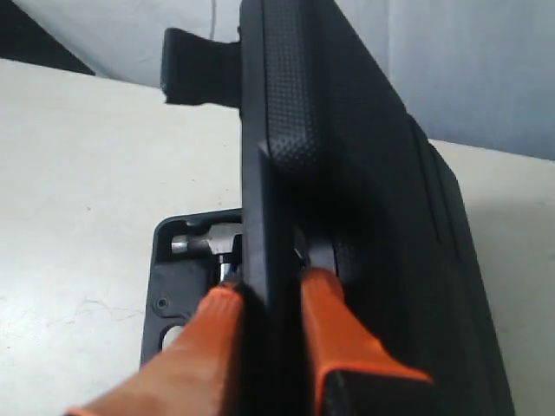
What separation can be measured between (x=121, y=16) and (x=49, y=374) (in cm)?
39.8

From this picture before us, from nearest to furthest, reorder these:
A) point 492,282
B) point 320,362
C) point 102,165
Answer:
point 320,362, point 492,282, point 102,165

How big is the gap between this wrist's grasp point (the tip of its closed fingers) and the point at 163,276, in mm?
237

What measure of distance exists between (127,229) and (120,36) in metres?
0.295

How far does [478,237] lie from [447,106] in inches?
6.88

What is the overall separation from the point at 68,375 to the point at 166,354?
1.104 ft

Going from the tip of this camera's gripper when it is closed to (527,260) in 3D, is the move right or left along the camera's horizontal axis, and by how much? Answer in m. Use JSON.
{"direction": "right", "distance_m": 0.174}

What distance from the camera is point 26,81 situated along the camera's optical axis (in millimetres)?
511

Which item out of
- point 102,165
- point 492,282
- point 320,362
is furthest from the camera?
point 102,165

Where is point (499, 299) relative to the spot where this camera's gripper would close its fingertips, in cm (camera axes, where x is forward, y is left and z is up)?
(17.3, -15.2, -4.2)

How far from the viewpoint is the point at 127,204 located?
40.6 centimetres

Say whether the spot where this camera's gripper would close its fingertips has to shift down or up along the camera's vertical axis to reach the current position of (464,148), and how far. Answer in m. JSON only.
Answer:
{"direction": "up", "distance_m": 0.065}

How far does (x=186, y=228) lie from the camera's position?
13.82 inches

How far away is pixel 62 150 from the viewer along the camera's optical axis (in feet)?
1.486

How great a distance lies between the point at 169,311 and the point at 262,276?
0.245m

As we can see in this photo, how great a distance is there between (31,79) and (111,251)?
10.40 inches

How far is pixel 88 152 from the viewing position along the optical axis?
44.3cm

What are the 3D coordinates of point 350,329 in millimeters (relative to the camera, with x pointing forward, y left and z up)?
(86, -15, -28)

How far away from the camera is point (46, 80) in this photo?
0.504 m

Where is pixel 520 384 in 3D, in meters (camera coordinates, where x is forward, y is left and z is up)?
(0.273, -0.155, -0.123)

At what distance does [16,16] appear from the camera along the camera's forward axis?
1.991 feet

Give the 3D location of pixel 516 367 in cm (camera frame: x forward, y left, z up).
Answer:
(27.7, -15.4, -11.3)

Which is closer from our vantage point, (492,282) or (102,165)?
(492,282)

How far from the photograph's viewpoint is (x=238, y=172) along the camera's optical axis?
0.391 meters

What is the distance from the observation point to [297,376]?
0.338 ft

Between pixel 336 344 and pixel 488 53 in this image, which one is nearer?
pixel 336 344

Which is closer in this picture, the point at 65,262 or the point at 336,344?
the point at 336,344
